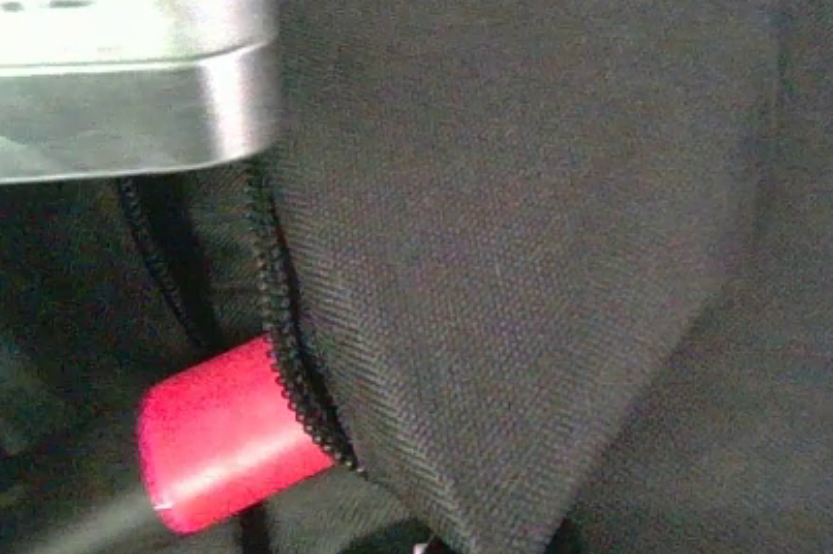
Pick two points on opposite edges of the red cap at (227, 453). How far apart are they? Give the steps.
True size ≈ 2.5 cm
Opposite edges: (187, 370), (252, 503)
Size in the image = √((252 − 187)² + (503 − 370)²) = 148 px
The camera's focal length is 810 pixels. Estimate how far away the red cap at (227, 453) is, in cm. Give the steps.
Distance = focal length × true size ÷ size in the image = 810 × 2.5 ÷ 148 = 13.7 cm
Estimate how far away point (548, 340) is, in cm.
10.8
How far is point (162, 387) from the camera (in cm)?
13.7
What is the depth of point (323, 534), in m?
0.165
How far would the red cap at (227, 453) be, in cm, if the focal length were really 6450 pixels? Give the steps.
Distance = focal length × true size ÷ size in the image = 6450 × 2.5 ÷ 148 = 109.0 cm
